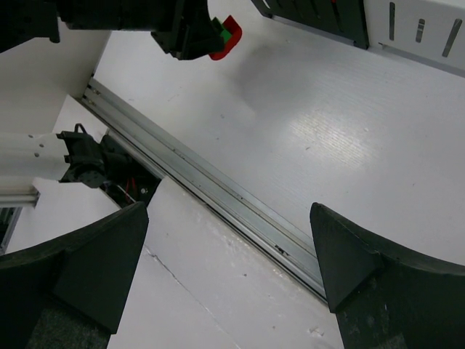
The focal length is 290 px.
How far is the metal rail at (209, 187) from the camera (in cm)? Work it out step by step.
Physical span ≈ 6.6 cm
Endpoints: (200, 199), (222, 172)
Apparent span = √((222 − 200)² + (199 − 172)²) = 35 px
Depth = focal length × physical span ÷ apparent span = 290 × 6.6 ÷ 35 = 54.7 cm
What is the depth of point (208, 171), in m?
0.515
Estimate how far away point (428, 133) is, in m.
0.355
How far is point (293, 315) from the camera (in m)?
0.415
